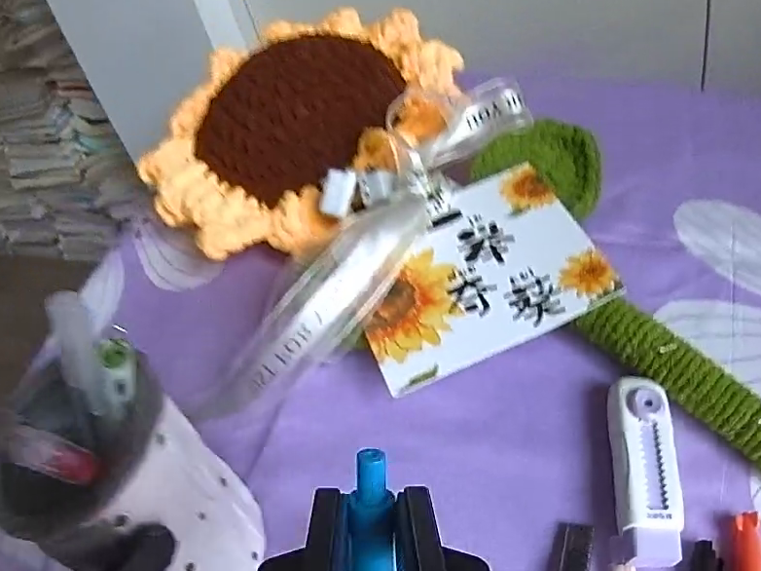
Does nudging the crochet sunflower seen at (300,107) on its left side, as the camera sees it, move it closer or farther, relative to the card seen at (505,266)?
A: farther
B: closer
B
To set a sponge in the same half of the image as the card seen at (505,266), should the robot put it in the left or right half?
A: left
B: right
B
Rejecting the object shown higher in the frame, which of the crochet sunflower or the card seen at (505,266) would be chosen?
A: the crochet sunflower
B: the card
B
